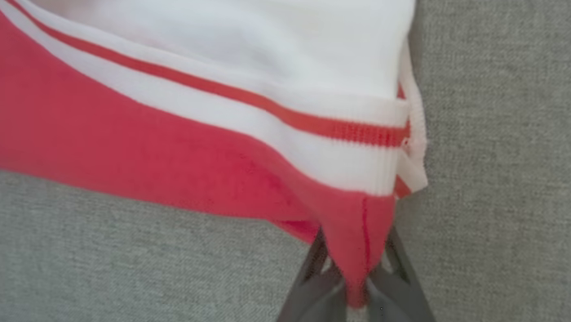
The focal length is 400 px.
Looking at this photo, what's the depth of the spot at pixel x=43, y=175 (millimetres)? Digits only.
155
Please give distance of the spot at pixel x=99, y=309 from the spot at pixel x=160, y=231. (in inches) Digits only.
1.5
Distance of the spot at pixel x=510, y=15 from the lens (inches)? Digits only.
4.3
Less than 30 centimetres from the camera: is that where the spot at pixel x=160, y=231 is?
yes
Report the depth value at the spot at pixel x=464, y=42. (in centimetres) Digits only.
11.2
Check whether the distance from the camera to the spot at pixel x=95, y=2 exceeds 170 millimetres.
no
